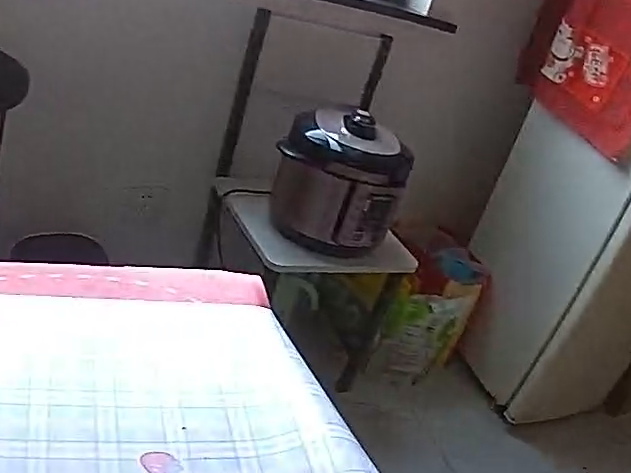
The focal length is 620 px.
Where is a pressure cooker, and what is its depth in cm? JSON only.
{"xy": [343, 170], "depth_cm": 117.1}
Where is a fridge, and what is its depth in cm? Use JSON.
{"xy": [588, 242], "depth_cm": 139.9}
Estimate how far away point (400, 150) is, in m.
1.231
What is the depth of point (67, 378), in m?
0.461
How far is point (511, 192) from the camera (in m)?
1.630
